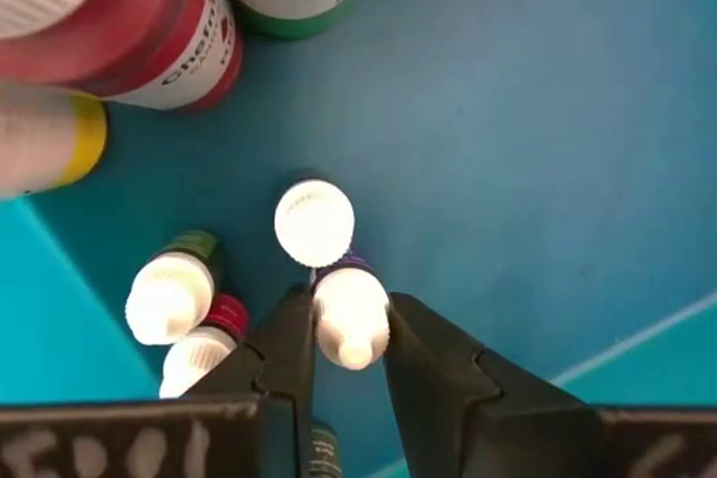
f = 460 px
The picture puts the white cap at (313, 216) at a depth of 3.7 inches.
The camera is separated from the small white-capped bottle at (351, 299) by 3.7 inches.
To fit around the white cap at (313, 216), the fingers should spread 0.7 inches.
